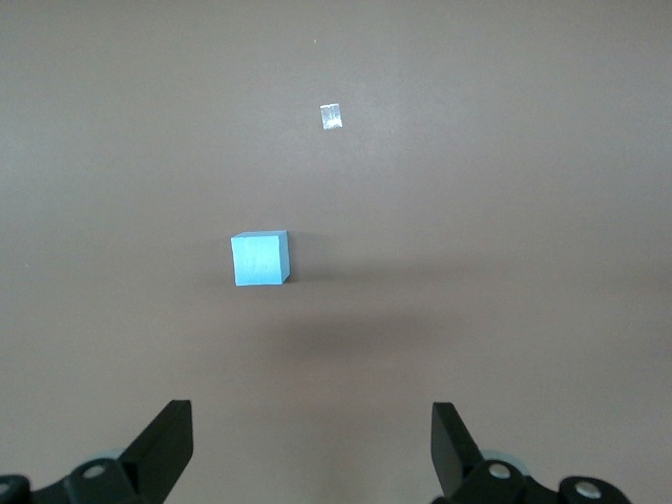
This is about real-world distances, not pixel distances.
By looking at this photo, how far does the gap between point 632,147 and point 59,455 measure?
92.5cm

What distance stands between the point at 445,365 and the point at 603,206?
0.972 feet

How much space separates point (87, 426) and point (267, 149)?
50.0 centimetres

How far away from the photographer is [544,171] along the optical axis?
0.519 metres

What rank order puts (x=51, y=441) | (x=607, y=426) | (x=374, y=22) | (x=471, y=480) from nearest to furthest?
(x=471, y=480) → (x=374, y=22) → (x=607, y=426) → (x=51, y=441)

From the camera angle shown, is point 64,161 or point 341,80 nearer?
point 341,80

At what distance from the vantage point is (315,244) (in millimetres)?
549

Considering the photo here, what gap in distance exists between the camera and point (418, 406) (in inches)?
23.06

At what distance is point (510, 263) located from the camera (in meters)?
0.544

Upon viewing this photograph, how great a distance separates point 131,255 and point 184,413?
480mm

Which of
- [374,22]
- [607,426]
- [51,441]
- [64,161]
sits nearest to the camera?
[374,22]

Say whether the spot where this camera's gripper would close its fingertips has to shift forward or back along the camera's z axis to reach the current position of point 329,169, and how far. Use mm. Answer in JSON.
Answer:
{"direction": "forward", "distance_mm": 364}

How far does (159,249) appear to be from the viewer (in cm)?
55.8

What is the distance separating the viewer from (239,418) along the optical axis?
1.972 ft

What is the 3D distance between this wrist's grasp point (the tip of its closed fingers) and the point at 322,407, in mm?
457

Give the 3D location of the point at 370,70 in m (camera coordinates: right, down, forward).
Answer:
(0.038, -0.230, 0.502)

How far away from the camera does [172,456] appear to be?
0.438 feet

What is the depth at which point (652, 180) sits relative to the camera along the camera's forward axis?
515 mm

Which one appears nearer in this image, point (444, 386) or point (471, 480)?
point (471, 480)

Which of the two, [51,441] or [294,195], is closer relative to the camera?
[294,195]

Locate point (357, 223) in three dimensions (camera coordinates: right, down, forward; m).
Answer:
(0.024, -0.044, 0.541)

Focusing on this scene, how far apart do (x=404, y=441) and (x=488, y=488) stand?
1.795 feet

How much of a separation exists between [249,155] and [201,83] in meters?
0.107

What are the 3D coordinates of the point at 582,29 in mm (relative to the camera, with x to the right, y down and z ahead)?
(292, -272, 484)

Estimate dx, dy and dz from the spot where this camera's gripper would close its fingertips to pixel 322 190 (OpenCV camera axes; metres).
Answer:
(-0.011, -0.149, 0.370)

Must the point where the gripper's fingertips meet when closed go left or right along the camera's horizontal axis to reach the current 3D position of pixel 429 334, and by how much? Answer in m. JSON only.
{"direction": "right", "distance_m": 0.137}

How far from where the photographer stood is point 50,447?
0.623 meters
